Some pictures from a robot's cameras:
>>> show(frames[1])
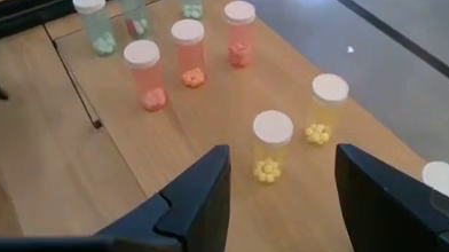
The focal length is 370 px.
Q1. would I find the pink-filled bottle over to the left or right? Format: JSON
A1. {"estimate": "left"}

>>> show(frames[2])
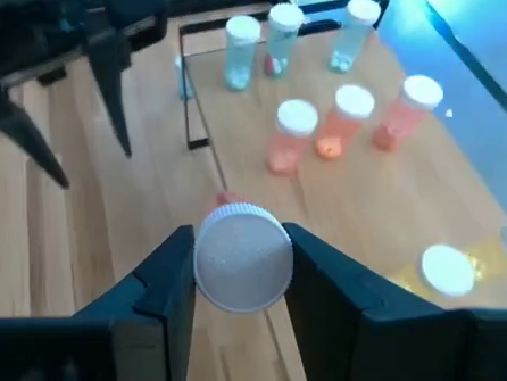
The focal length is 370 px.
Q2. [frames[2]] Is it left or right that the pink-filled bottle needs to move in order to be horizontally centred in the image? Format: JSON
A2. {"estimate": "left"}

